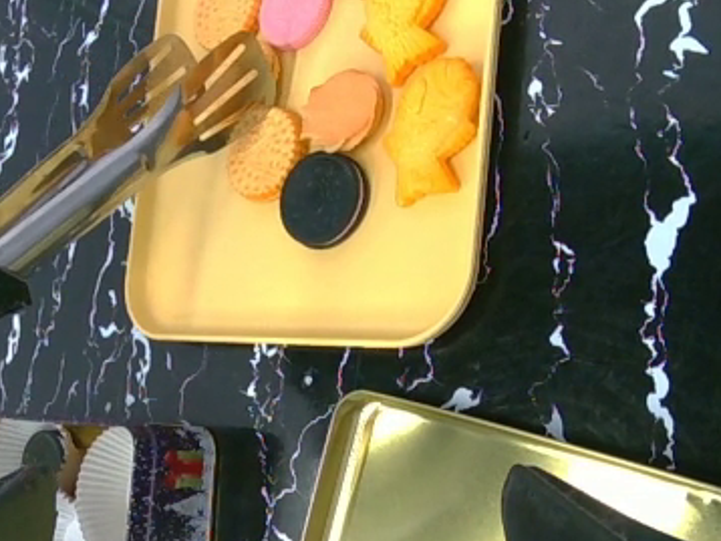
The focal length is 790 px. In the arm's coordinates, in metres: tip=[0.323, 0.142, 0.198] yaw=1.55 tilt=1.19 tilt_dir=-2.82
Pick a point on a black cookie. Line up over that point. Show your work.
Black cookie: pixel (325, 190)
Spot straight below the gripper: (607, 501)
Offset right in the image ≈ -0.111 m
Offset up in the image ≈ 0.148 m
Image right, in the arm's axes = (cos(yaw), sin(yaw)) = (cos(1.55), sin(1.55)) = (0.021, 1.000)
Image up, in the arm's axes = (-sin(yaw), cos(yaw)) = (-1.000, 0.021)
Move = offset right × image right + offset up × image up = -0.111 × (0.021, 1.000) + 0.148 × (-1.000, 0.021) = (-0.150, -0.108) m
Goal = tip + move = (0.323, 0.142) + (-0.150, -0.108) = (0.173, 0.034) m
Distance to move = √((-0.150)² + (-0.108)²) = 0.185 m
Lined up already (within 0.02 m)? 0.185 ≥ 0.02, so no
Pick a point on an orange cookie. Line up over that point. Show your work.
Orange cookie: pixel (436, 109)
Spot straight below the gripper: (607, 501)
Offset right in the image ≈ -0.048 m
Offset up in the image ≈ 0.164 m
Image right, in the arm's axes = (cos(yaw), sin(yaw)) = (cos(1.55), sin(1.55)) = (0.021, 1.000)
Image up, in the arm's axes = (-sin(yaw), cos(yaw)) = (-1.000, 0.021)
Move = offset right × image right + offset up × image up = -0.048 × (0.021, 1.000) + 0.164 × (-1.000, 0.021) = (-0.165, -0.045) m
Goal = tip + move = (0.323, 0.142) + (-0.165, -0.045) = (0.158, 0.097) m
Distance to move = √((-0.165)² + (-0.045)²) = 0.171 m
Lined up already (within 0.02 m)? 0.171 ≥ 0.02, so no
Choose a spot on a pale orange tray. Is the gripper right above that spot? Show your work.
Pale orange tray: pixel (218, 274)
Spot straight below the gripper: (607, 501)
Offset right in the image ≈ -0.193 m
Offset up in the image ≈ 0.127 m
Image right, in the arm's axes = (cos(yaw), sin(yaw)) = (cos(1.55), sin(1.55)) = (0.021, 1.000)
Image up, in the arm's axes = (-sin(yaw), cos(yaw)) = (-1.000, 0.021)
Move = offset right × image right + offset up × image up = -0.193 × (0.021, 1.000) + 0.127 × (-1.000, 0.021) = (-0.131, -0.190) m
Goal = tip + move = (0.323, 0.142) + (-0.131, -0.190) = (0.192, -0.048) m
Distance to move = √((-0.131)² + (-0.190)²) = 0.231 m
Lined up (within 0.02 m)? 0.231 ≥ 0.02, so no
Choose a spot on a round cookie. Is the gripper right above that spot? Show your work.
Round cookie: pixel (226, 13)
Spot straight below the gripper: (607, 501)
Offset right in the image ≈ -0.172 m
Offset up in the image ≈ 0.267 m
Image right, in the arm's axes = (cos(yaw), sin(yaw)) = (cos(1.55), sin(1.55)) = (0.021, 1.000)
Image up, in the arm's axes = (-sin(yaw), cos(yaw)) = (-1.000, 0.021)
Move = offset right × image right + offset up × image up = -0.172 × (0.021, 1.000) + 0.267 × (-1.000, 0.021) = (-0.271, -0.166) m
Goal = tip + move = (0.323, 0.142) + (-0.271, -0.166) = (0.052, -0.024) m
Distance to move = √((-0.271)² + (-0.166)²) = 0.318 m
Lined up (within 0.02 m)? 0.318 ≥ 0.02, so no
